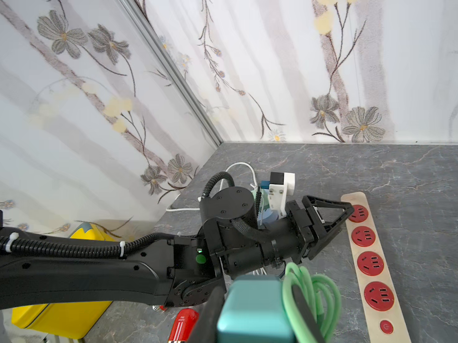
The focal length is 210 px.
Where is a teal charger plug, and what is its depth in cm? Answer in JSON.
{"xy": [256, 335], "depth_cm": 6.9}
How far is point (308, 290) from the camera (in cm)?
10.7
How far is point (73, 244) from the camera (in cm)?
22.6
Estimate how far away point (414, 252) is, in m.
0.341
